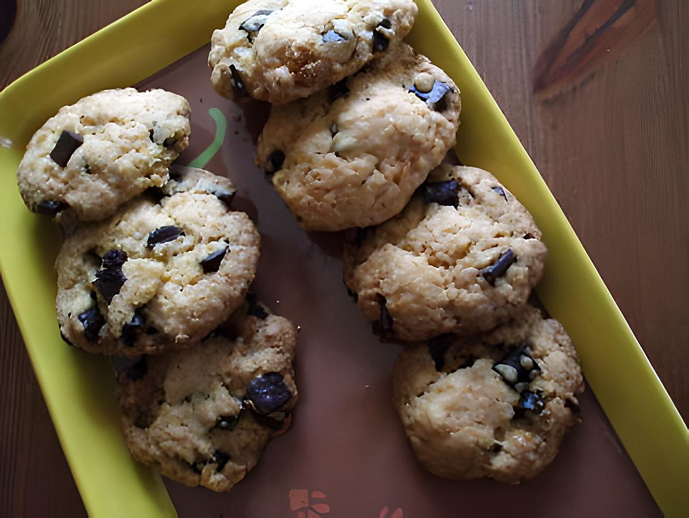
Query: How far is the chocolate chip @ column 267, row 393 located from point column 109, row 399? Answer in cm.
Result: 6.1 cm
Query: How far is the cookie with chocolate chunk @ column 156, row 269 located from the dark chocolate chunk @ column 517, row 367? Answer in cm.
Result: 12.5 cm
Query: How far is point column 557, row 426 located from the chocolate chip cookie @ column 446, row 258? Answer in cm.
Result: 6.9 cm
